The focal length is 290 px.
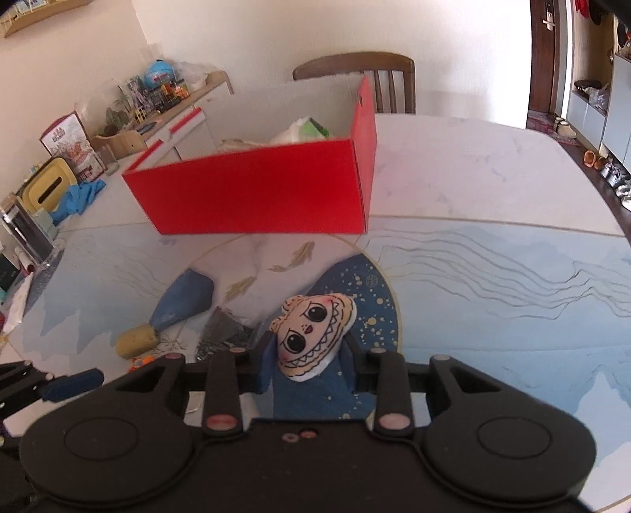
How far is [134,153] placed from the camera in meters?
0.723

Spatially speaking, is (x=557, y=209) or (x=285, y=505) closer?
(x=285, y=505)

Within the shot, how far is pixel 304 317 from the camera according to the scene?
0.432 feet

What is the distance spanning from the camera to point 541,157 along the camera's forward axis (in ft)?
1.062

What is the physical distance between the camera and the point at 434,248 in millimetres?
264

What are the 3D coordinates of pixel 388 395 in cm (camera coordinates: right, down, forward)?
(2.1, 3.2, 6.9)

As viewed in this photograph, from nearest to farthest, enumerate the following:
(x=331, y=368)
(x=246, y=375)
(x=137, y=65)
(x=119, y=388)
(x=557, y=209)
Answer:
(x=119, y=388) → (x=246, y=375) → (x=331, y=368) → (x=557, y=209) → (x=137, y=65)

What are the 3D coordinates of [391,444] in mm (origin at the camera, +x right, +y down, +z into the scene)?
(17, 36, 51)

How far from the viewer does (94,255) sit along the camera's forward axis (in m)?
0.401

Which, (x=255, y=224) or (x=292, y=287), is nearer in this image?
(x=292, y=287)

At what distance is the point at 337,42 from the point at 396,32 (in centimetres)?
23.4

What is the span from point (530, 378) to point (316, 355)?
0.570 feet

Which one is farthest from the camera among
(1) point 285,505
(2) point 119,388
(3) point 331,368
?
(3) point 331,368

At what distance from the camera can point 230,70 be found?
1036mm

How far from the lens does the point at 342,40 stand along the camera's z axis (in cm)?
86.9

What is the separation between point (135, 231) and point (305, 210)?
30.0cm

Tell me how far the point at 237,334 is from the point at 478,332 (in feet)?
0.617

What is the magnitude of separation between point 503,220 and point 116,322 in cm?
45.4

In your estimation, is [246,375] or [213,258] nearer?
[246,375]

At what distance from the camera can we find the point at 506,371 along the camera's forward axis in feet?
0.570

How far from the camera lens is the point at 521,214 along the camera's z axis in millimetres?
265

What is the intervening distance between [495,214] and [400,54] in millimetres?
976

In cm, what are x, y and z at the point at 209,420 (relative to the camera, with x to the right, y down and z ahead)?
(-2.2, 3.4, 5.7)
